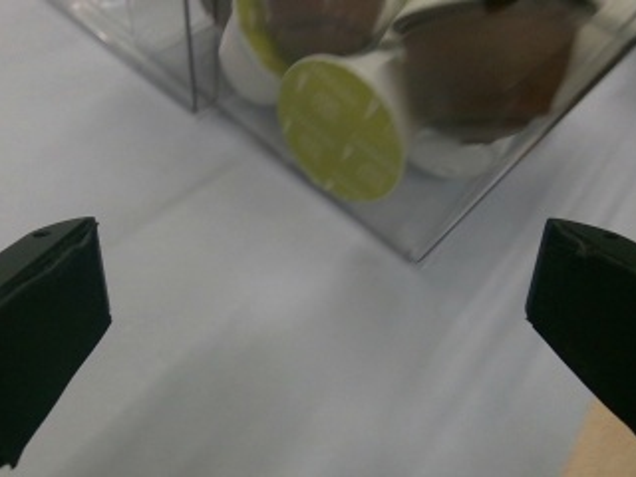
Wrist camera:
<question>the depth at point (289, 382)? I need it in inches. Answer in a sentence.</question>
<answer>From the viewpoint of this photo, point (289, 382) is 5.4 inches away.</answer>
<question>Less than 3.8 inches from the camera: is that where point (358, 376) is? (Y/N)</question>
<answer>N</answer>
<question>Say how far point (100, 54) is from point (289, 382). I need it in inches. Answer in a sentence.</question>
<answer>Measured point to point, point (100, 54) and point (289, 382) are 6.9 inches apart.</answer>
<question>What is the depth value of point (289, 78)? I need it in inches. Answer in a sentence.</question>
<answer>Along the camera's viewing axis, point (289, 78) is 5.7 inches out.</answer>
